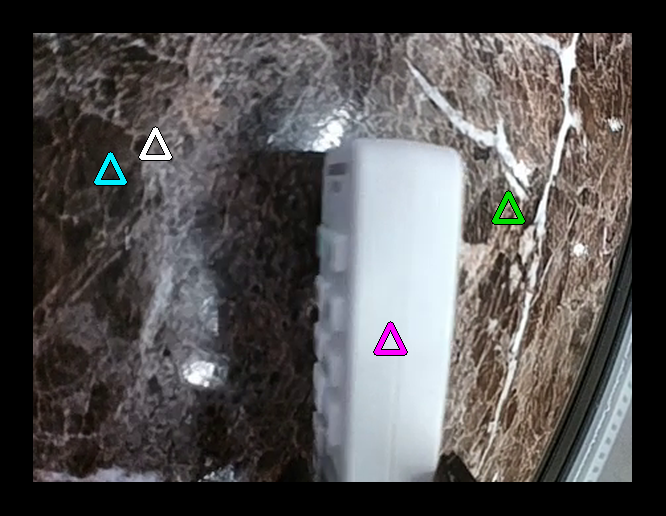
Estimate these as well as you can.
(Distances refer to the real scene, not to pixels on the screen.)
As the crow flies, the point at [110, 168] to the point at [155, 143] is 1 cm.
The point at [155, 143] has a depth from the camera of 8 cm.
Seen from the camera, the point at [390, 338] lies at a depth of 8 cm.
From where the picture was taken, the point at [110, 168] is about 8 cm away.
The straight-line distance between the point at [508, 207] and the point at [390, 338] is 9 cm.
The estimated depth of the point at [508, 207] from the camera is 15 cm.
